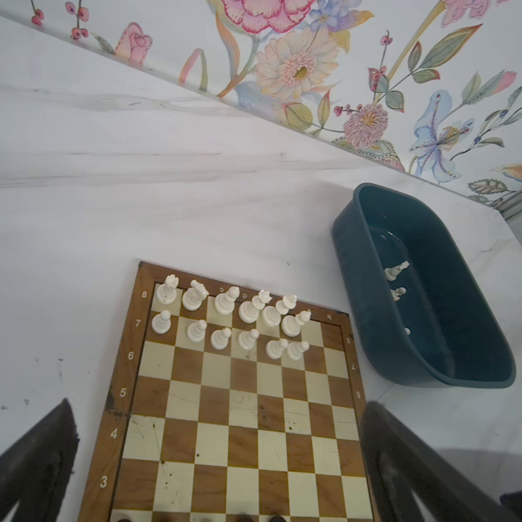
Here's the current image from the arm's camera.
**What up/down adjustment of the end effector, in its own frame, centers it on the board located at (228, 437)? Roughly is fine.**
Estimate: 133 millimeters down.

**Side offset from my fingertips to the board? Roughly is fine.**
About 8 millimeters to the right, I think.

**50 millimeters forward along the gripper axis — would that still leave it short of the board? True or false?**
True.

